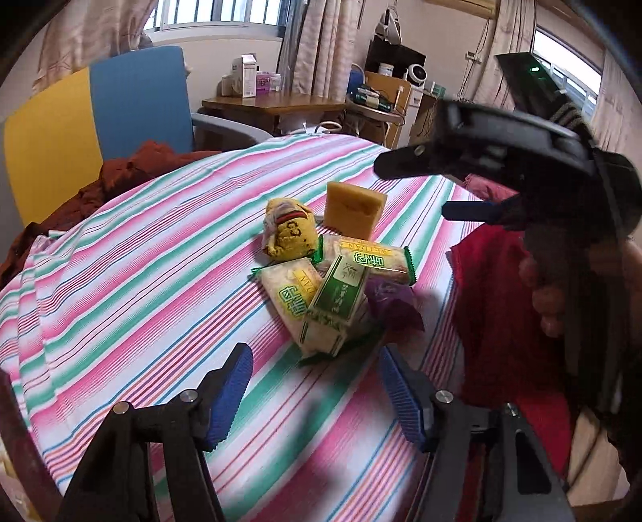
Taking depth into account, the spot at pixel (462, 347) and the spot at pixel (481, 247) are 15.3 centimetres apart.
Taking depth into account, the spot at pixel (232, 106) and the spot at pixel (281, 406) are 110.0 centimetres apart.
Taking depth into account, the spot at pixel (110, 233) and the spot at pixel (261, 340) are 27.5 centimetres apart.
When the spot at pixel (481, 247) and the spot at pixel (281, 406) are compared by distance to the camera, the closer is the spot at pixel (281, 406).
In camera coordinates, the spot at pixel (110, 233) has a depth of 25.5 centimetres.
